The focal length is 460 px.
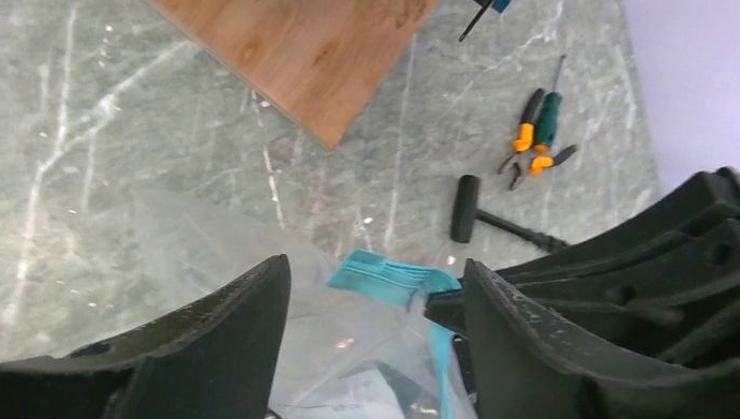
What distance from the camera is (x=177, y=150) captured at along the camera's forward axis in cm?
37.9

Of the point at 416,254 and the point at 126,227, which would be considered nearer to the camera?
the point at 126,227

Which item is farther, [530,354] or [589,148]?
[589,148]

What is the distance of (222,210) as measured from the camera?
0.390m

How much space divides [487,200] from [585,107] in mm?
231

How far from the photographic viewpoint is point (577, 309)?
0.549ft

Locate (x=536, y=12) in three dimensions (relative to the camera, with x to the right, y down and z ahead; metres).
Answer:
(0.219, -0.259, 0.596)

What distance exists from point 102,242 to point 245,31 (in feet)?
0.673

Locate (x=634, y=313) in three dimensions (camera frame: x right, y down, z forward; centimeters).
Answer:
(9.2, 3.6, 15.4)

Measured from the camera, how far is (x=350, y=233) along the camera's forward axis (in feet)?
1.448

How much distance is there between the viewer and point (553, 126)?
1.819ft

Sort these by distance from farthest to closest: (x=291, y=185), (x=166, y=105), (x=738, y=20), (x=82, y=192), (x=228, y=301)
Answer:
(x=738, y=20) → (x=291, y=185) → (x=166, y=105) → (x=82, y=192) → (x=228, y=301)

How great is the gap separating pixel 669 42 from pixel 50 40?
75.3 centimetres

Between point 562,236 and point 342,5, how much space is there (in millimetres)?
378

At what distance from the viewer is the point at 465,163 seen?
51.4 centimetres

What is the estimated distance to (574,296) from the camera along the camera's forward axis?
0.167 m

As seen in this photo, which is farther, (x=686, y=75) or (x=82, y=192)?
(x=686, y=75)

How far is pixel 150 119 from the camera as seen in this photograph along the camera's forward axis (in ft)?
1.222

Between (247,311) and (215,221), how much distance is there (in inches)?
11.82

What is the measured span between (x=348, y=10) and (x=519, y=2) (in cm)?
26.0

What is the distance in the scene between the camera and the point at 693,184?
16.0 cm

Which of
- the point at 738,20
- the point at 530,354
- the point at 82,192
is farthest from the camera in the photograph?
the point at 738,20

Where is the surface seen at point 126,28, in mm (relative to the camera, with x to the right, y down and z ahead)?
(-190, -142, 371)
